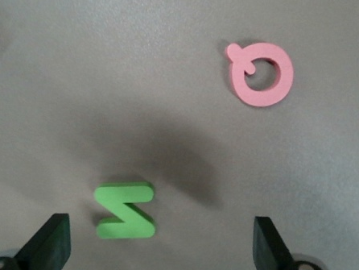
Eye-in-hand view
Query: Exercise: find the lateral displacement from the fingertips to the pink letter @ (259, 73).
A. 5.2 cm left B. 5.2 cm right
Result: B
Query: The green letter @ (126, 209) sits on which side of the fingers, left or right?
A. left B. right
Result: A
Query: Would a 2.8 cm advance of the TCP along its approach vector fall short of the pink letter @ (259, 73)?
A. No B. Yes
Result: A
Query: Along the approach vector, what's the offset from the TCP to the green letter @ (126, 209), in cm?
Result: 0.6 cm
